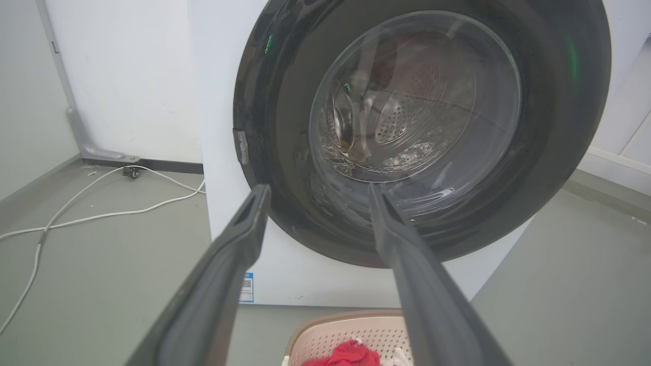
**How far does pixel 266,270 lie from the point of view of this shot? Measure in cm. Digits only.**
52.6

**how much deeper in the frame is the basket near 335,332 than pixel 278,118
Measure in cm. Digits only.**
14.3

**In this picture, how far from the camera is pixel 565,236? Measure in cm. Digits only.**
100.3

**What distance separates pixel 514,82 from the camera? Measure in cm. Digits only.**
33.2

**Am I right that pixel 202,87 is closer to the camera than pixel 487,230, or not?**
yes

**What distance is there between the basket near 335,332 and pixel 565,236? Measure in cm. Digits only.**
112.6

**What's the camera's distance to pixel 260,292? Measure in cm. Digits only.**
57.0

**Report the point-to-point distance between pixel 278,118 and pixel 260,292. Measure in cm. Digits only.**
42.7

